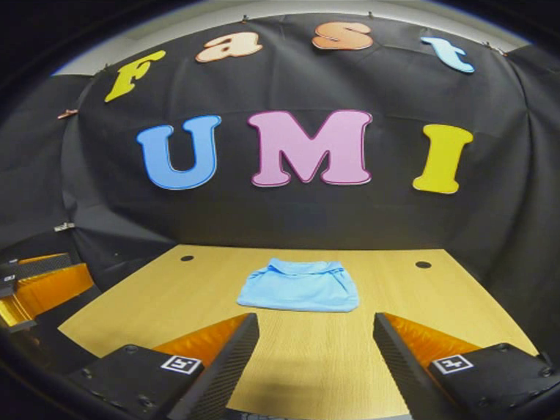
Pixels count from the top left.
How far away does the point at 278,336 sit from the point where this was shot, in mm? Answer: ~389 millimeters.
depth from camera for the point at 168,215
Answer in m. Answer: ~0.816 meters.
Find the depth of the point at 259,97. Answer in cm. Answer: ~54.0 centimeters.
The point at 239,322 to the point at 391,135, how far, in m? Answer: ~0.632 meters.
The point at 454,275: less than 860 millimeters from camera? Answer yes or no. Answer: Yes.
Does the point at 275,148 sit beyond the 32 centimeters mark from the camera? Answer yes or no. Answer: Yes.
